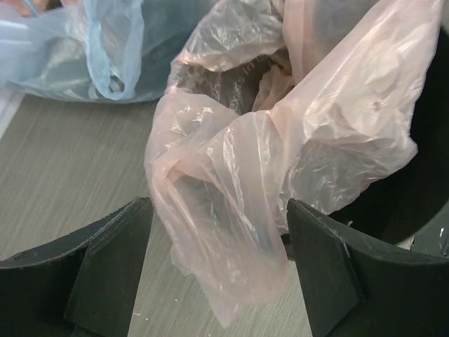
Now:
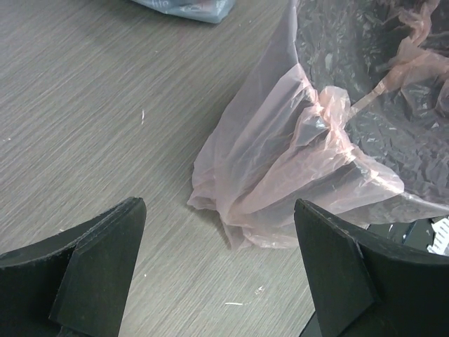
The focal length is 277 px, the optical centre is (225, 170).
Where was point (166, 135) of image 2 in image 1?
hidden
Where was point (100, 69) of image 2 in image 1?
[119, 168]
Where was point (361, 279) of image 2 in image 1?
on the gripper
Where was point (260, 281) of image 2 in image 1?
hidden
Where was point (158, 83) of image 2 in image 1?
hidden
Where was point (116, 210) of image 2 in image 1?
on the gripper
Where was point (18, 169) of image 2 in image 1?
hidden
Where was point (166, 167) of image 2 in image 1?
hidden
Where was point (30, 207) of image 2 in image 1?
hidden
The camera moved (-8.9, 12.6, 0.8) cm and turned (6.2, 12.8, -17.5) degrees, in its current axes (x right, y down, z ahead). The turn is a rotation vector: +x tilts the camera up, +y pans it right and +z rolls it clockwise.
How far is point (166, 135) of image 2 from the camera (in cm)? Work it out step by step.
Match in image 1: hidden, so can't triangulate
Depth ~ 40.5 cm
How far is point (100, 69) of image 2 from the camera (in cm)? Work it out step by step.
Match in image 1: (119, 168)
Lens distortion: small
Corrected for the turn = (119, 168) rotated by (-6.2, -12.8, 17.5) degrees = (43, 153)
Disparity in y = 153 - 69 = 84 px
Pixels from centre = 153 - 170 = -17 px
Depth = (focal length * move down - pixels from centre * move ahead) / disparity = (277 * 12.6 - (-17) * 0.8) / 84 = (3490.2 - (-13.6)) / 84 = 3503.8 / 84 = 41.7 cm
